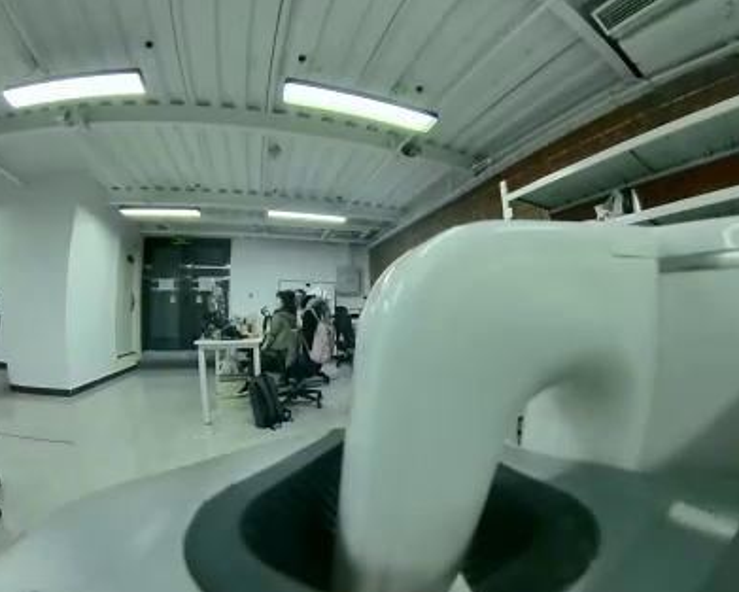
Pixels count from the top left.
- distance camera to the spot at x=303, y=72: 1.889m
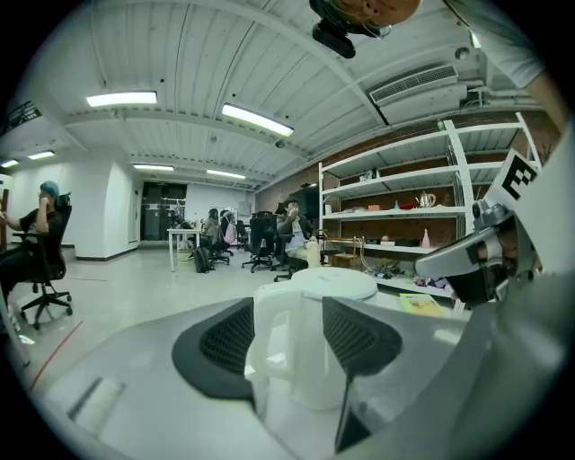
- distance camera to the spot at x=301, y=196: 2.940m
